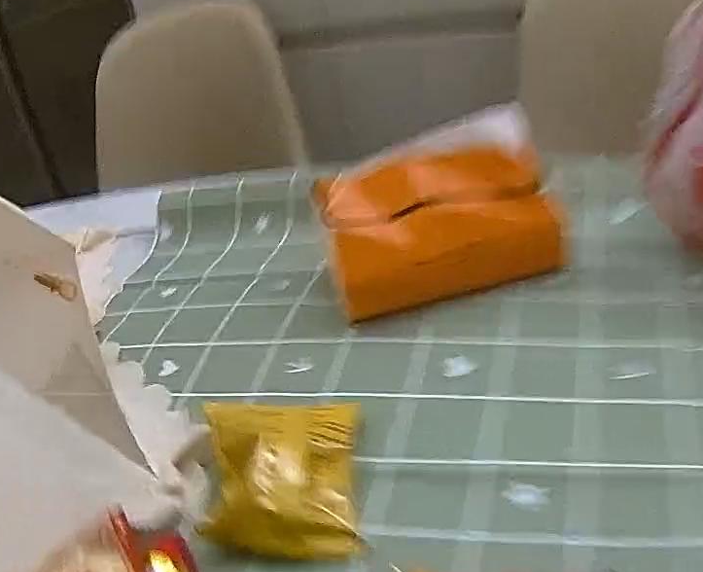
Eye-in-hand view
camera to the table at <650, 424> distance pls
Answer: around 348 millimetres
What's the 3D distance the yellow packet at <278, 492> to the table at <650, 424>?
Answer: around 192 millimetres
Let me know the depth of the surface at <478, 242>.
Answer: around 458 millimetres
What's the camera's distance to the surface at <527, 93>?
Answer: around 1103 millimetres
